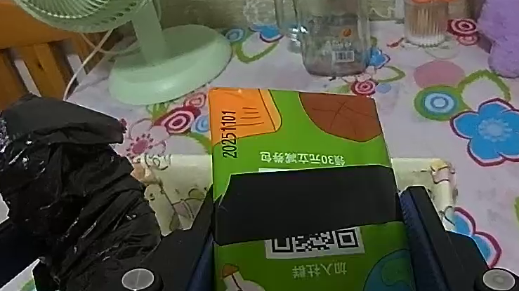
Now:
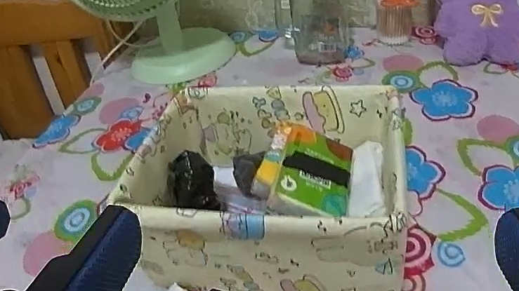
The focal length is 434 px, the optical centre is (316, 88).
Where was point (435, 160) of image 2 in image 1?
[486, 231]
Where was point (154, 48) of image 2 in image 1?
[133, 56]
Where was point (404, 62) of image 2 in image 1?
[441, 72]
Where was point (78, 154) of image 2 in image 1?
hidden
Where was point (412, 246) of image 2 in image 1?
out of view
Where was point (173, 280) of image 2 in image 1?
out of view
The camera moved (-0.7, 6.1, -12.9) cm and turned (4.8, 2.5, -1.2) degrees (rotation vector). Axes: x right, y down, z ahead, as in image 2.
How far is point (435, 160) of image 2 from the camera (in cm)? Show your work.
Match in image 1: (486, 231)
Lens distortion: too large to triangulate
Depth: about 41.6 cm
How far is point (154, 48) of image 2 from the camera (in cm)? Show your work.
Match in image 1: (133, 56)
Lens distortion: too large to triangulate
Depth: about 67.1 cm
